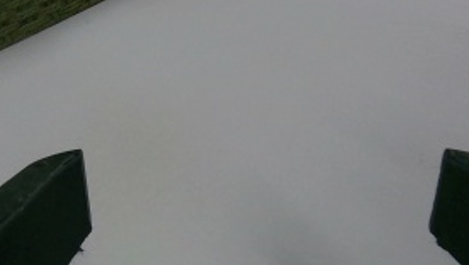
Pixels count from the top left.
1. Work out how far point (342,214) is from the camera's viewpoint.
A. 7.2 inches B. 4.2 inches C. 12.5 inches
A
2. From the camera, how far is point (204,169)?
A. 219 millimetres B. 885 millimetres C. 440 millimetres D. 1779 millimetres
A
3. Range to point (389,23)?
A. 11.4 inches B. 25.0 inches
A
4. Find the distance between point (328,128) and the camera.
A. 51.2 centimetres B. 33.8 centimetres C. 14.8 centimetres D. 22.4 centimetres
D
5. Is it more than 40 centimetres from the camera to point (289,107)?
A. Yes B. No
B
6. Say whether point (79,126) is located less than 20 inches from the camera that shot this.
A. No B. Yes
B
